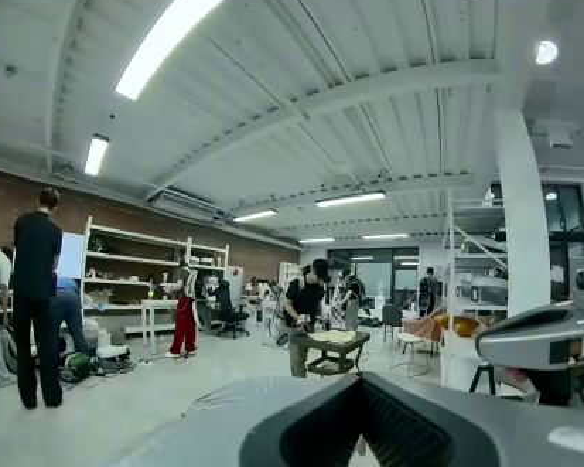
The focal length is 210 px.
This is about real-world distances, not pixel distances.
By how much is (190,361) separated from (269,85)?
3.43 metres

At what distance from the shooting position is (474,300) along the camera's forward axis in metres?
1.32

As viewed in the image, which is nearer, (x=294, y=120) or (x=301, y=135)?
(x=294, y=120)

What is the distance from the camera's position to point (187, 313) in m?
3.02

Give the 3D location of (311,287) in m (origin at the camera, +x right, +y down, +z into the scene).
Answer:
(0.187, 0.547, 2.115)

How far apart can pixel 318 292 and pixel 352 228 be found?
2.90m

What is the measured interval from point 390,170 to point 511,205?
6.677 ft

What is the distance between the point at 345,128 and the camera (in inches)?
91.67

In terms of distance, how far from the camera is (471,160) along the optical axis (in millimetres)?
2204

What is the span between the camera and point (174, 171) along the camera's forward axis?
352.3 centimetres

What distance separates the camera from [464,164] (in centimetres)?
234.4

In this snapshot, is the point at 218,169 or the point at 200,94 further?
the point at 218,169

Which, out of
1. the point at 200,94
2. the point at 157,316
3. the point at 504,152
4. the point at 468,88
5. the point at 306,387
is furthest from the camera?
the point at 157,316

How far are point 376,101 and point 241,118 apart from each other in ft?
4.79

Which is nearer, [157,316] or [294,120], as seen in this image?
[294,120]

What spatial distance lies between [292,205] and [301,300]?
2.58 meters

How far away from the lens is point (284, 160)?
3.16m

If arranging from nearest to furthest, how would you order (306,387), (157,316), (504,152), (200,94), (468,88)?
(306,387) < (504,152) < (468,88) < (200,94) < (157,316)

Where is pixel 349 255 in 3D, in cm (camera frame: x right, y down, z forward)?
(141.2, 52.5, 511.3)

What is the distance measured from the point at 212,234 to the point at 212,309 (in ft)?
6.09

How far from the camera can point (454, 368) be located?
169.1 centimetres

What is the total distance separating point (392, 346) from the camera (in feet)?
10.97

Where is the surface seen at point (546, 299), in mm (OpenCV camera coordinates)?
(1608, 368, 704)
